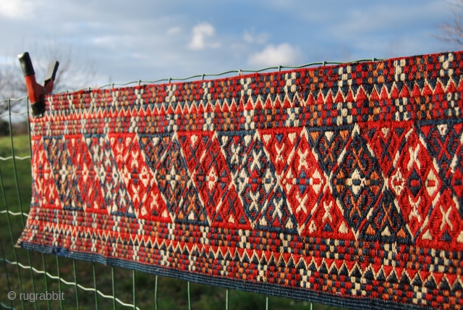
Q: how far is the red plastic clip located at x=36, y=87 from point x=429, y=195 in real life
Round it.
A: 25 in
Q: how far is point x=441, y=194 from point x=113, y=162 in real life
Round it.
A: 18 in
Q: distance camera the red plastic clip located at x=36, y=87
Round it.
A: 38 in
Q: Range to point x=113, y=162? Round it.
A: 34 in
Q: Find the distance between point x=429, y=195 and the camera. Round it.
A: 27 in
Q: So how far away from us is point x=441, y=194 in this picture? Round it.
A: 27 in
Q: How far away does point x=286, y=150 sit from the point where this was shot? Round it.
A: 30 in
